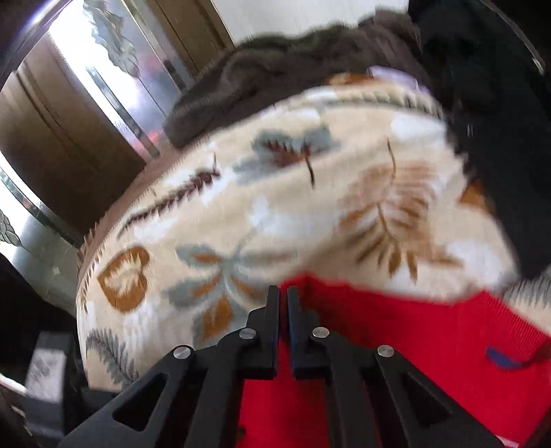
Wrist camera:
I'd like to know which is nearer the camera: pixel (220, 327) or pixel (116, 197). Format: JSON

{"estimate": "pixel (220, 327)"}

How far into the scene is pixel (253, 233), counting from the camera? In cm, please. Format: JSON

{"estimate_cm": 22.7}

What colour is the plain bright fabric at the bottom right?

Red

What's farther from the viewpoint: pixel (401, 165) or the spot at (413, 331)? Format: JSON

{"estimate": "pixel (401, 165)"}

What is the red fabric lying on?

The red fabric is lying on the cream fabric with a leaf print.

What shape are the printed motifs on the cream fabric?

They are shaped like leaves.

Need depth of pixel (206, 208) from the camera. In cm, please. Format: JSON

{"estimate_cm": 27.1}

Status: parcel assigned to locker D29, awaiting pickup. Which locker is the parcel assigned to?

Locker D29

